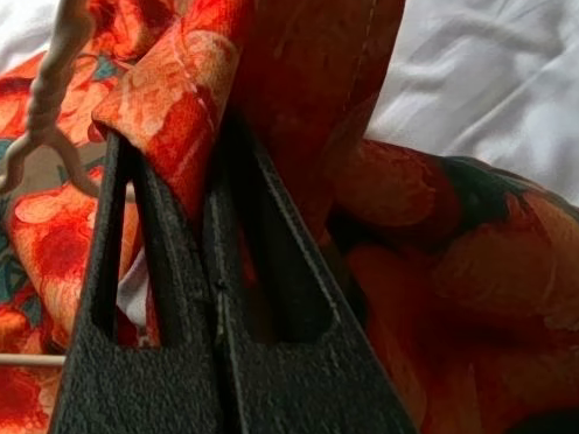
Estimate the distance that separates the point at (193, 121) and the point at (535, 56). [m] Use a full sentence.
The straight-line distance between the point at (193, 121) and the point at (535, 56) is 0.482 m.
I'd like the distance from the camera to the point at (565, 147). [m] Use a full sentence.
Relative to the camera, the point at (565, 147) sits at a depth of 0.526 m.
Checking: how far is the point at (427, 61) from the point at (565, 147)? [m] Use a full sentence.
As the crow flies, the point at (427, 61) to the point at (565, 147) is 0.100 m.
When you look at this picture and think about how far things are from the camera, which would you say is nearer, the point at (535, 56) or the point at (7, 277)? Use a full sentence.
For the point at (535, 56) versus the point at (7, 277), closer to the camera is the point at (7, 277).
